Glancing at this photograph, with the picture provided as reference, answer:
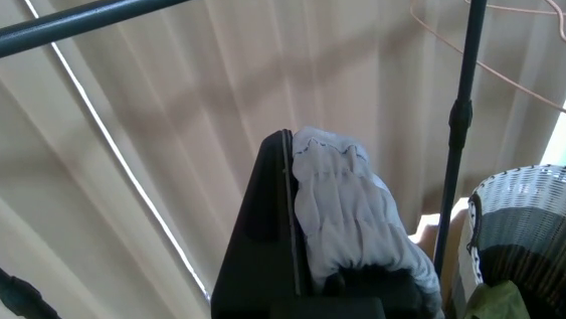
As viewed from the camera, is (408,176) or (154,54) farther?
(408,176)

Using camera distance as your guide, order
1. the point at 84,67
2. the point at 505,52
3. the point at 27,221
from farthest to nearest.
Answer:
the point at 505,52, the point at 27,221, the point at 84,67

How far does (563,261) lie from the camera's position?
947 mm

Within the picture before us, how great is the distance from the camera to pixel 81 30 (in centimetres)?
28.2

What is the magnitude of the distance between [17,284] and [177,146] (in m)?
0.378

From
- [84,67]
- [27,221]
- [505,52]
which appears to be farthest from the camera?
[505,52]

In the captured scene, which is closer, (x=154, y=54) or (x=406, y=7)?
(x=154, y=54)

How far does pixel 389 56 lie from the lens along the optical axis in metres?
0.769

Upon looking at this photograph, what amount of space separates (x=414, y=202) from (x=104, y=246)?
96.6cm

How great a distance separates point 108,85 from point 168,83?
0.345 feet

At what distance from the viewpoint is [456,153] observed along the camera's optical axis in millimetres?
604

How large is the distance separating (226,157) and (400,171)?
0.569 metres

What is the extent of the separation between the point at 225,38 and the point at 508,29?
0.761m

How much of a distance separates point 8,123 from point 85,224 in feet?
0.910

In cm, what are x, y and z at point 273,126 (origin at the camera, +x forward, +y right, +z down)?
(76.4, -2.3, -7.8)

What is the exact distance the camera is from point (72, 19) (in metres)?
0.274

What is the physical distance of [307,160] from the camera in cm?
8.9

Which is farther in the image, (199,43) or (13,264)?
(13,264)

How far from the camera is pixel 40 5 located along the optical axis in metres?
0.460

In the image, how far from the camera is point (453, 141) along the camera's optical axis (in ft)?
1.930

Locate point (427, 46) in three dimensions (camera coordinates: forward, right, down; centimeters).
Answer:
(80.4, 34.9, -27.4)

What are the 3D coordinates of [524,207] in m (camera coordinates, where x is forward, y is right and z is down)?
(0.958, 0.687, 0.138)

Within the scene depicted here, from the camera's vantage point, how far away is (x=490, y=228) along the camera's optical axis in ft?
3.207
